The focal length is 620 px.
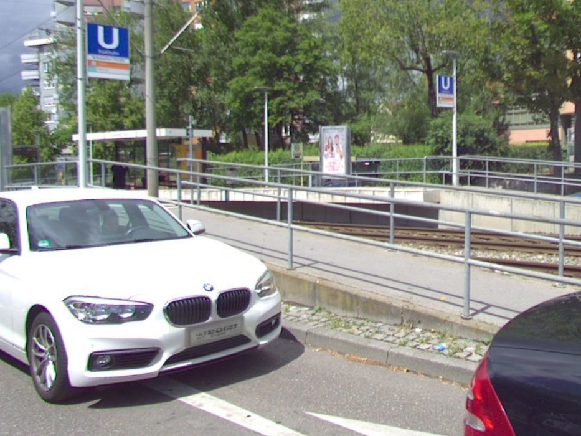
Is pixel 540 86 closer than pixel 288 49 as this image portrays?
Yes

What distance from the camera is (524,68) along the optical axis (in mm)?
22807

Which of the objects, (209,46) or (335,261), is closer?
(335,261)

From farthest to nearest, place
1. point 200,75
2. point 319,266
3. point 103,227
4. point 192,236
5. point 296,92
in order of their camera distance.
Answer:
point 200,75 > point 296,92 > point 319,266 > point 103,227 > point 192,236

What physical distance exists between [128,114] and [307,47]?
1795 cm

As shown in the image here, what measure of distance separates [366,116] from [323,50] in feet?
22.8

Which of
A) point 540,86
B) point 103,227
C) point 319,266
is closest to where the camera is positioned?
point 103,227

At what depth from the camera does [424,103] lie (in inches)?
1687

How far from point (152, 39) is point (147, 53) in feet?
1.62

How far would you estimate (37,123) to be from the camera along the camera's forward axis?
75428 millimetres

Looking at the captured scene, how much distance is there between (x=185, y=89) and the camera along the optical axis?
2135 inches

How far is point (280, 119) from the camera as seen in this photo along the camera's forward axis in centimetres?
4928

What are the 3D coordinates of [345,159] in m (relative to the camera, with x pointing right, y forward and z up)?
(1.98, 21.84, 2.00)

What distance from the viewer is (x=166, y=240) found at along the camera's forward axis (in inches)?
217

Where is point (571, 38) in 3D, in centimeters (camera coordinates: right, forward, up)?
(1051, 2170, 654)

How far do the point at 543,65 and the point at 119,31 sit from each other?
16.9 m

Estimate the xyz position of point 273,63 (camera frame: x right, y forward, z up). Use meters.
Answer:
(-1.33, 49.68, 11.92)

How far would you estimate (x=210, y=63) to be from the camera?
54.6 m

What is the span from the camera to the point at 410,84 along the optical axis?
46408 mm

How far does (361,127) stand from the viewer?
51632 mm

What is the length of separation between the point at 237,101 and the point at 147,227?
48.5 metres

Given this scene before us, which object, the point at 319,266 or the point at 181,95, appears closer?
the point at 319,266

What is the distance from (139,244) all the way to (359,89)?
202 feet
